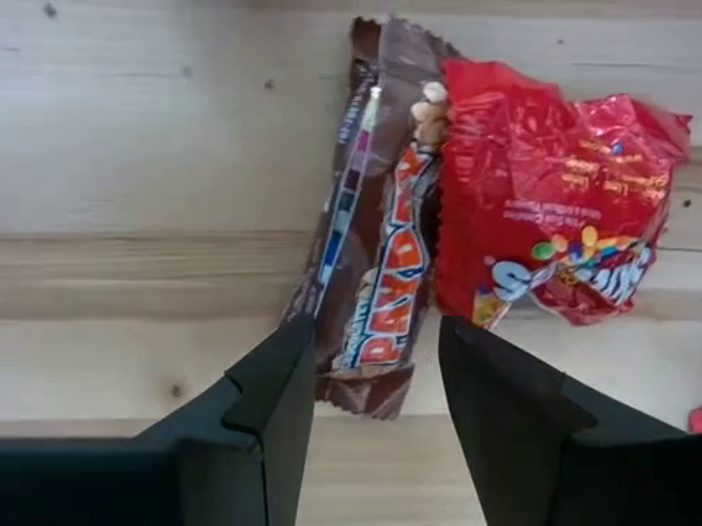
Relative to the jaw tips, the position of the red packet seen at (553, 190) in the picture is higher.
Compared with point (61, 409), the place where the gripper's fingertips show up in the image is higher.
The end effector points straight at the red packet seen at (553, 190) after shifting 4cm to the right and 3cm up.
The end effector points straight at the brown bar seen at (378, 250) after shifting 0cm to the left and 2cm up.
